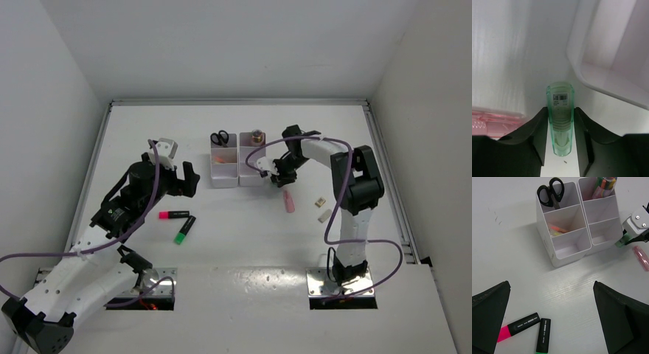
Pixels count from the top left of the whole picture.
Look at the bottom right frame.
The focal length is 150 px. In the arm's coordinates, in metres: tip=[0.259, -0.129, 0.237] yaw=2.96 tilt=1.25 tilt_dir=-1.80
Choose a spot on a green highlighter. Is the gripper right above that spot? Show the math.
Green highlighter: at (543, 335)
Spot straight below the gripper: (541, 307)
Offset right in the picture ≈ 0.004 m
Offset up in the picture ≈ -0.063 m
Picture right, in the arm's axes = (cos(yaw), sin(yaw)) = (cos(2.96), sin(2.96)) = (-0.984, 0.181)
Picture up, in the arm's axes = (-sin(yaw), cos(yaw)) = (-0.181, -0.984)
Move = offset right * picture right + offset up * picture up = 0.004 * (-0.984, 0.181) + (-0.063) * (-0.181, -0.984) = (0.007, 0.063) m
New position = tip + move = (0.259, -0.129) + (0.007, 0.063) = (0.266, -0.066) m
Length of the move = sqrt(0.007^2 + 0.063^2) = 0.063 m
Lined up (within 0.02 m)? 0.063 >= 0.02, so no
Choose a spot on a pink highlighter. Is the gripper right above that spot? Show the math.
Pink highlighter: at (519, 326)
Spot straight below the gripper: (541, 307)
Offset right in the picture ≈ -0.050 m
Offset up in the picture ≈ -0.043 m
Picture right, in the arm's axes = (cos(yaw), sin(yaw)) = (cos(2.96), sin(2.96)) = (-0.984, 0.181)
Picture up, in the arm's axes = (-sin(yaw), cos(yaw)) = (-0.181, -0.984)
Move = offset right * picture right + offset up * picture up = -0.050 * (-0.984, 0.181) + (-0.043) * (-0.181, -0.984) = (0.057, 0.033) m
New position = tip + move = (0.259, -0.129) + (0.057, 0.033) = (0.316, -0.096) m
Length of the move = sqrt(0.057^2 + 0.033^2) = 0.066 m
Lined up (within 0.02 m)? 0.066 >= 0.02, so no
